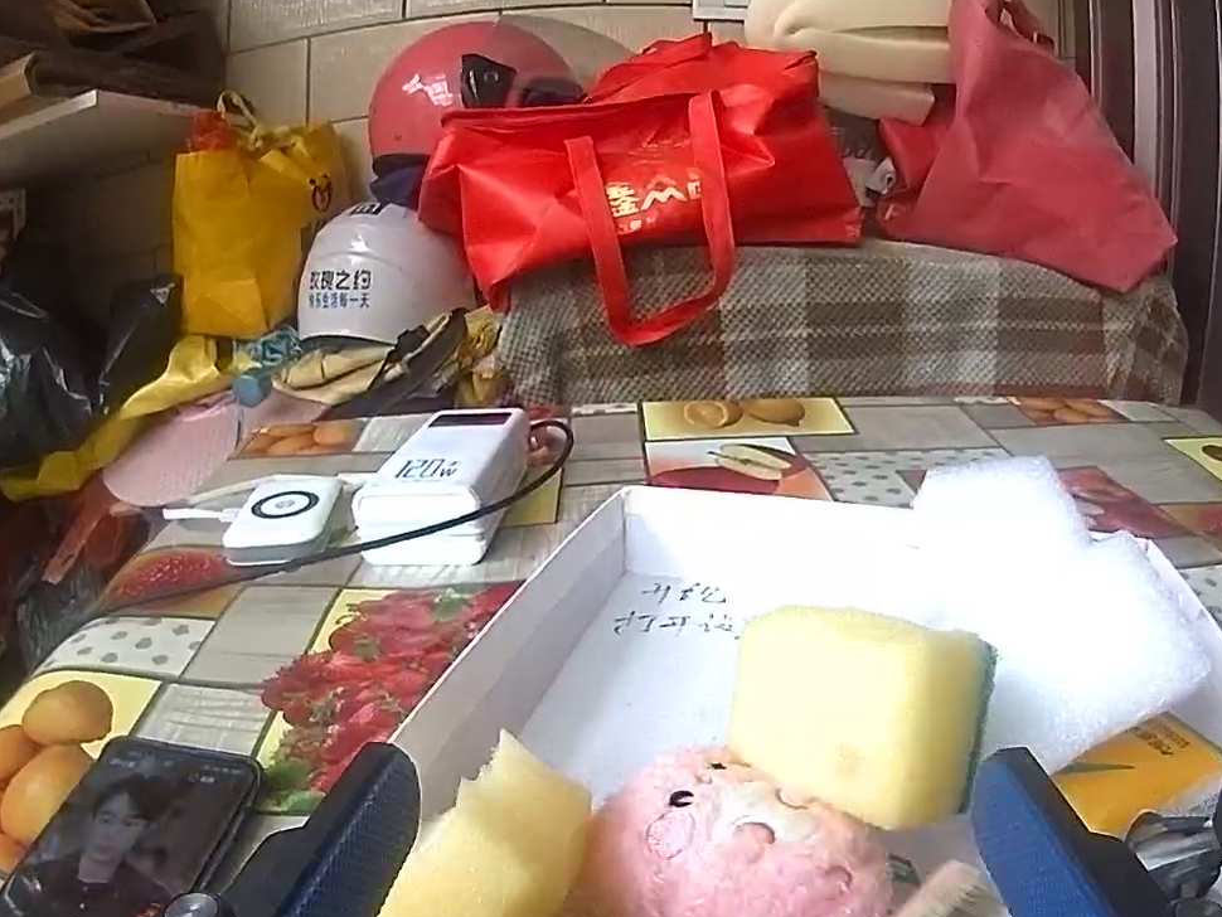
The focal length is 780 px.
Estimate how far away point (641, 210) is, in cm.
63.6
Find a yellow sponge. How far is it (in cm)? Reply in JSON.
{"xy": [861, 712], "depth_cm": 16.1}
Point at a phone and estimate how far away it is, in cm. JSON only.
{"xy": [126, 844], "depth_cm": 17.7}
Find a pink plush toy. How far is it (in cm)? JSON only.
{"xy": [735, 876], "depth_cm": 14.7}
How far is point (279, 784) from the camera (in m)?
0.225
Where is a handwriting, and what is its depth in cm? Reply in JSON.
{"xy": [678, 614], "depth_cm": 32.4}
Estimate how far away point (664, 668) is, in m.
0.290
